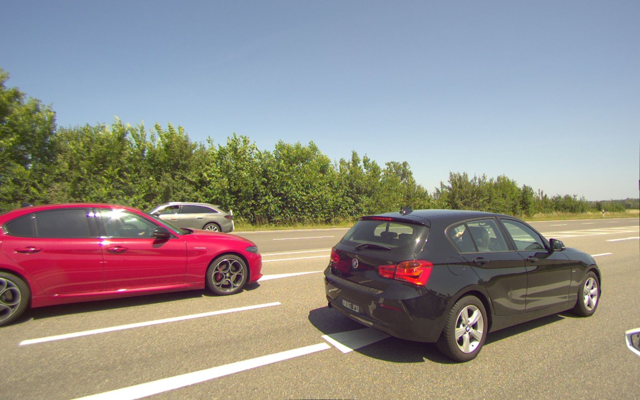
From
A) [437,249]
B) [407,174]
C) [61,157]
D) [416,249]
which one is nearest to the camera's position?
[437,249]

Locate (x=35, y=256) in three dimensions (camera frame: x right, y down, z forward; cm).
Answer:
(-358, 65, 408)

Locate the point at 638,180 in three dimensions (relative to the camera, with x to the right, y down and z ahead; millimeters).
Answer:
(54407, -3698, 56525)

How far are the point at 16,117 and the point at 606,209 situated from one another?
6717cm

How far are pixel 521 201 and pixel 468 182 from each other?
9889 mm

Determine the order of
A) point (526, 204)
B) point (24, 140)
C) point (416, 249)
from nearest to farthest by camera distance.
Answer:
point (416, 249)
point (24, 140)
point (526, 204)

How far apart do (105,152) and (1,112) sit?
176 inches

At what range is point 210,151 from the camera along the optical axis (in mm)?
20622

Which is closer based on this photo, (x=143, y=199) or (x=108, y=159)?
(x=108, y=159)

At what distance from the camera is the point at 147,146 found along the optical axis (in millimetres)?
18431

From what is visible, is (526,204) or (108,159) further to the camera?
(526,204)

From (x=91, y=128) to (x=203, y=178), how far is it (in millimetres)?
6353

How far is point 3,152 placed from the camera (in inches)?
611

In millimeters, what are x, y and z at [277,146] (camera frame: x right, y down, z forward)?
(-3279, -3883, 23805)

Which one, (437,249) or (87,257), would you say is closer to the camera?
(437,249)

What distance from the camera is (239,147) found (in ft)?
70.4

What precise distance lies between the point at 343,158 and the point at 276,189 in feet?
29.8

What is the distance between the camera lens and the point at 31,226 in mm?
5138

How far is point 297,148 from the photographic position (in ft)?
77.8

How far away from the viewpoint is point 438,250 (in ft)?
12.2

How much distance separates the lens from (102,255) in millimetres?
4461

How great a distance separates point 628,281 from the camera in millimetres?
6409

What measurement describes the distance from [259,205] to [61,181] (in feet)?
34.2
